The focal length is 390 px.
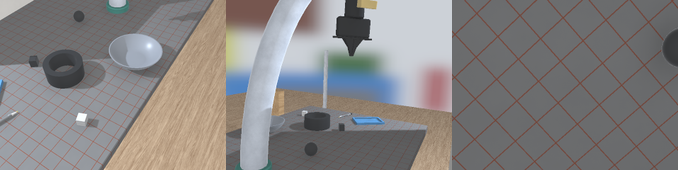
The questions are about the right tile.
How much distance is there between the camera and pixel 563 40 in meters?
0.442

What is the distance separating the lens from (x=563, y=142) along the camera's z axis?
1.491 ft

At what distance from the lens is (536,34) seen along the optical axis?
0.439m

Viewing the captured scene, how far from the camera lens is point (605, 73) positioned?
44.9 centimetres

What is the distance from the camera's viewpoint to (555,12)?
438 millimetres
